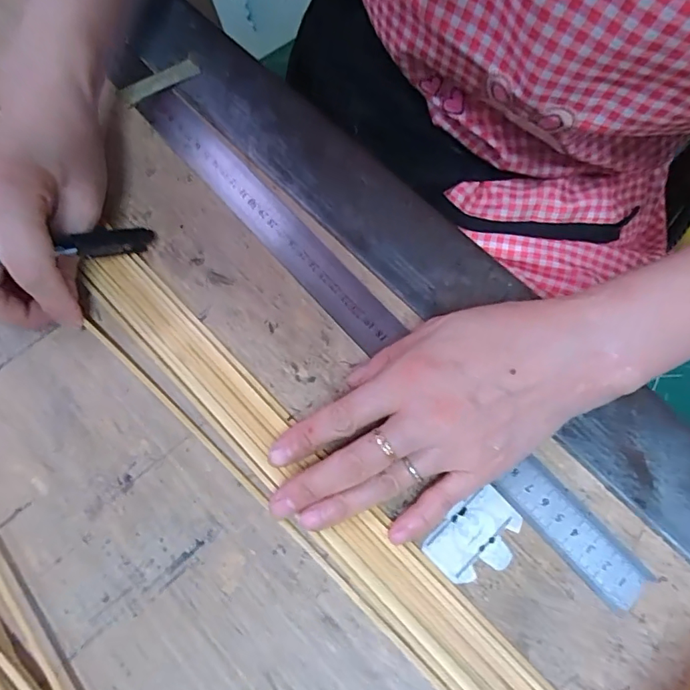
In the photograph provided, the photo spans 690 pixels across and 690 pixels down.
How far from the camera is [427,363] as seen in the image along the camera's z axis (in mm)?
238

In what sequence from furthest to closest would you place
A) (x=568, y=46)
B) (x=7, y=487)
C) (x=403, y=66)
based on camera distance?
1. (x=403, y=66)
2. (x=7, y=487)
3. (x=568, y=46)

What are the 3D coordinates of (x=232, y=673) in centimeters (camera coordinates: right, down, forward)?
(-5.1, 14.9, 22.0)

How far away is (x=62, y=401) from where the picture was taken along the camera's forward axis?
0.877 ft

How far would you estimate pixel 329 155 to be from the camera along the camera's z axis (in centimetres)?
32.6

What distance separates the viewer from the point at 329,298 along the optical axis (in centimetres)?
29.2

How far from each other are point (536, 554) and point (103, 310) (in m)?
0.268

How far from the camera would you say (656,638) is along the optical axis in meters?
0.224

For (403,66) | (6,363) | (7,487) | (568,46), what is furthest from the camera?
(403,66)

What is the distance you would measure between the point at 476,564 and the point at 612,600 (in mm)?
65

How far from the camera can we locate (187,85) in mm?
348

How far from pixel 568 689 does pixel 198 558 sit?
0.598ft

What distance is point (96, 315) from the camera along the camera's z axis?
287 mm

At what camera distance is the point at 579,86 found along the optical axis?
0.232 metres

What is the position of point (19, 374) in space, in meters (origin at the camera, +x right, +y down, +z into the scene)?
(-0.180, 0.016, 0.274)

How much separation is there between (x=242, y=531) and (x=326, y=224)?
18.5cm

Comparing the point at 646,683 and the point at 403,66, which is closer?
the point at 646,683

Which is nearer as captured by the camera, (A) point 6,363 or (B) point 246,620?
(B) point 246,620

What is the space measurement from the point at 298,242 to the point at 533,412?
168 mm

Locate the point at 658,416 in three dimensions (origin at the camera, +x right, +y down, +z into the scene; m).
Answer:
(0.167, 0.038, 0.261)

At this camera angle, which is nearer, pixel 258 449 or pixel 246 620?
pixel 246 620

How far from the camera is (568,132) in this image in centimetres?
26.2

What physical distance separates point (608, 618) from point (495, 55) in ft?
0.904
